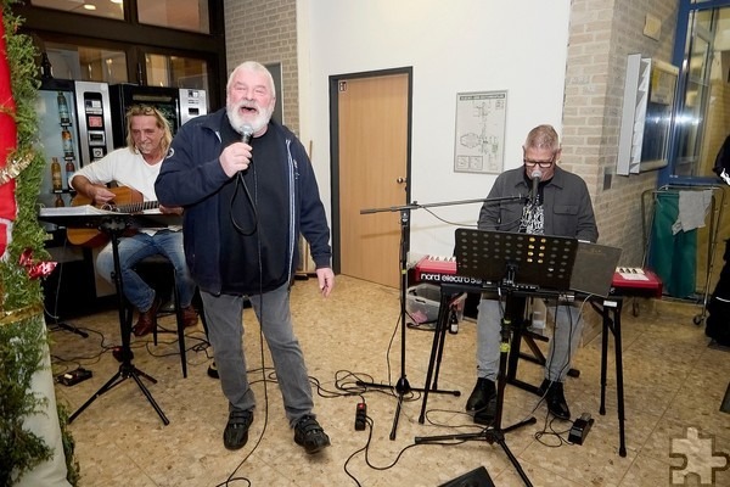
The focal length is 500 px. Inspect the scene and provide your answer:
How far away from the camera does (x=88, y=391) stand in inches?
106

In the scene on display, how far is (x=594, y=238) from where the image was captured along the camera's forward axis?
2.46 meters

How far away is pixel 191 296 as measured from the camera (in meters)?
3.08

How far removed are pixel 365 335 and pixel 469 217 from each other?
1.20 m

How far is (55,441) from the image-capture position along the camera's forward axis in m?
1.51

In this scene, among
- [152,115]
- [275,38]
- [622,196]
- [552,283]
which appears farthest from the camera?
[275,38]

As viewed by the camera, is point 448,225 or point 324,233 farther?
point 448,225

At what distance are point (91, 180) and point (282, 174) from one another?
5.75 feet

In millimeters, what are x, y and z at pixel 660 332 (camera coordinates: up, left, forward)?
(-624, -2059, 3482)

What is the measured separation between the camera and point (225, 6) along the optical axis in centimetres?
523

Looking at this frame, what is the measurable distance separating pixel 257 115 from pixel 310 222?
0.51 metres

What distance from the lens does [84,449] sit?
219cm

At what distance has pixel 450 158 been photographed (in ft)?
12.7

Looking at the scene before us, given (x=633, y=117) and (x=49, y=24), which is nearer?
(x=633, y=117)

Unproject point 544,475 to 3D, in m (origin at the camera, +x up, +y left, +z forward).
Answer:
(-0.94, -0.73, 2.03)

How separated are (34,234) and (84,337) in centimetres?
233

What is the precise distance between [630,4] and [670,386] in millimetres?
2306

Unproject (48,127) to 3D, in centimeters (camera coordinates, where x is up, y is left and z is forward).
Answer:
(81, 222, 349)

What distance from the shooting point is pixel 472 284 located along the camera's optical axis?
2010mm

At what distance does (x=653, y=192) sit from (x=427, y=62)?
2018mm

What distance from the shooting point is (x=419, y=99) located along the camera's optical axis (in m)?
3.97

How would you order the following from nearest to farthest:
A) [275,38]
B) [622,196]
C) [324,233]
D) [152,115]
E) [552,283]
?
[552,283]
[324,233]
[152,115]
[622,196]
[275,38]
